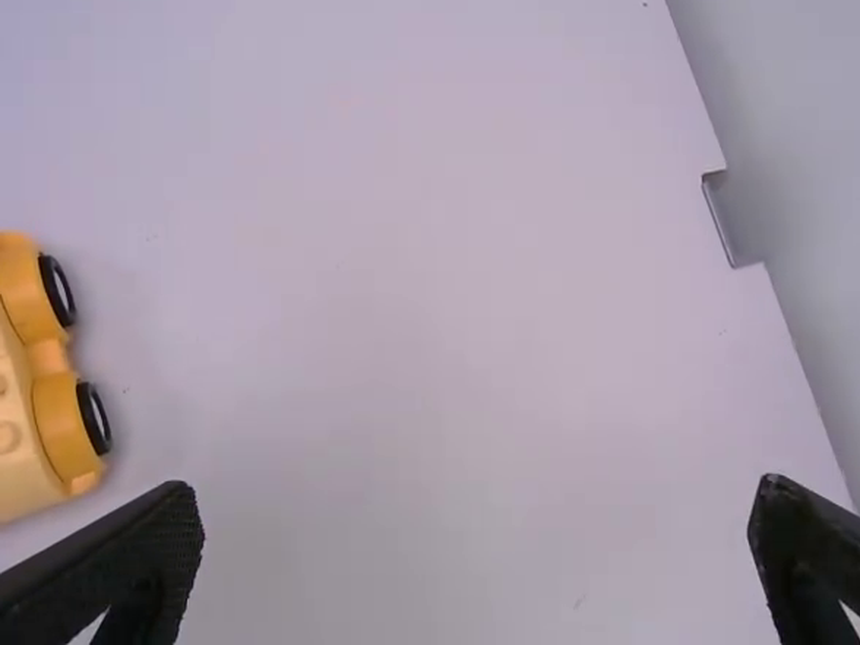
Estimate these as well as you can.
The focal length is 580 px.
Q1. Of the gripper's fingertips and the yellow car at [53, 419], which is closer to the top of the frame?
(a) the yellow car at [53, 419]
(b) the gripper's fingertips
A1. a

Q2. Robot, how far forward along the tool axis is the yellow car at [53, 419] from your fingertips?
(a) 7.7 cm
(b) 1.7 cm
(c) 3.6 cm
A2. a

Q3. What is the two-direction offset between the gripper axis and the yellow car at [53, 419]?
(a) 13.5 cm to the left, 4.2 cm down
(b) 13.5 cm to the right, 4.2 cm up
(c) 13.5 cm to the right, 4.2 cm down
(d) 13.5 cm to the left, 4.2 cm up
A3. a

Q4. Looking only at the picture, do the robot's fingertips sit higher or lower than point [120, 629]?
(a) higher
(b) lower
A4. a

